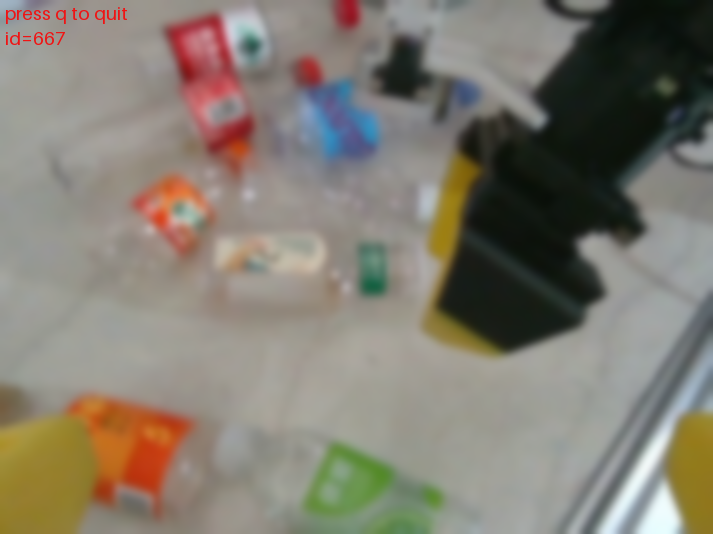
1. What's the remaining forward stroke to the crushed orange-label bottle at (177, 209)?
32.2 cm
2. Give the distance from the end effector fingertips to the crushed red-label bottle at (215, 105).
43.2 cm
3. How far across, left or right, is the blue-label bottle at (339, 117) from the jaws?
Left by 2.8 cm
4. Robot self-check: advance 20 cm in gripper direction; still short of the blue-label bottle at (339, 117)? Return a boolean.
True
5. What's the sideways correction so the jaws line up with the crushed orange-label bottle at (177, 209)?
Left by 14.7 cm
